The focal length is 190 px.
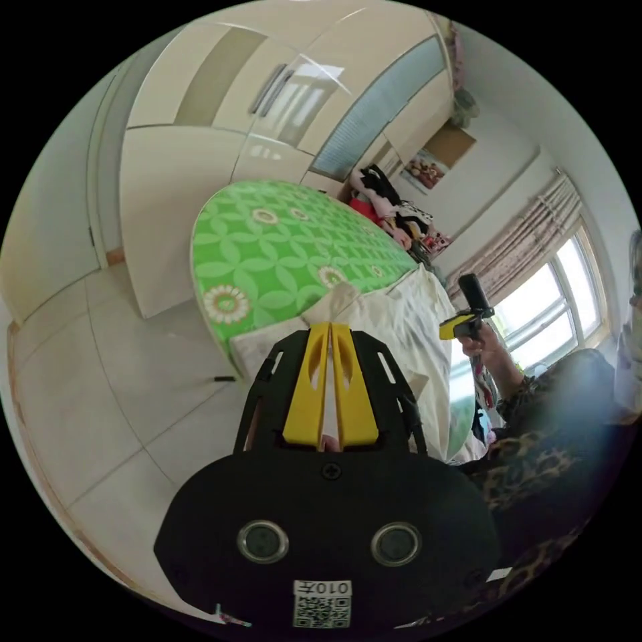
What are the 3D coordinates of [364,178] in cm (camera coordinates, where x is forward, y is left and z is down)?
(108.0, -29.7, -106.4)

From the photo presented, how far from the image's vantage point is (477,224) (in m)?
1.46

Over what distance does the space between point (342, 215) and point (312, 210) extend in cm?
20.1

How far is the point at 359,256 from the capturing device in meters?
0.55

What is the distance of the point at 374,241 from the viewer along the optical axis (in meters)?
0.73

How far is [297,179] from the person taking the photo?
852mm

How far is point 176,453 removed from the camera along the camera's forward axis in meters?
0.62

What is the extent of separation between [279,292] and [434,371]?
0.40 m

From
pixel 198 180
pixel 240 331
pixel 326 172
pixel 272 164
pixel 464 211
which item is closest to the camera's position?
pixel 240 331

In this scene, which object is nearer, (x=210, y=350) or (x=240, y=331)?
(x=240, y=331)

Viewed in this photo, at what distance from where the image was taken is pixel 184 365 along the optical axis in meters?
0.85

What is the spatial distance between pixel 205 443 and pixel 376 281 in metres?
1.06

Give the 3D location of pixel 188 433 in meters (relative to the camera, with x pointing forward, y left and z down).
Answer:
(0.708, 0.674, 0.531)

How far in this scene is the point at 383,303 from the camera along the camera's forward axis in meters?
0.40

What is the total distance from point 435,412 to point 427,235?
2.21 metres

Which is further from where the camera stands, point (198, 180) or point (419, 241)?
point (419, 241)

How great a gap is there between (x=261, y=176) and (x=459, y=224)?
2156 mm

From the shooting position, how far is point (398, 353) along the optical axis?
0.36m

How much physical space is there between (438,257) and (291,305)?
2284 millimetres

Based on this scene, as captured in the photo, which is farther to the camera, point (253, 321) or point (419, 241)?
point (419, 241)

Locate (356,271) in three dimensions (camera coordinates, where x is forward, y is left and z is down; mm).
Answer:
(476, -87, -144)

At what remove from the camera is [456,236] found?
171.9cm

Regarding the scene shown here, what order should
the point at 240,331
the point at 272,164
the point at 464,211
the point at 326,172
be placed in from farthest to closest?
the point at 464,211
the point at 326,172
the point at 272,164
the point at 240,331
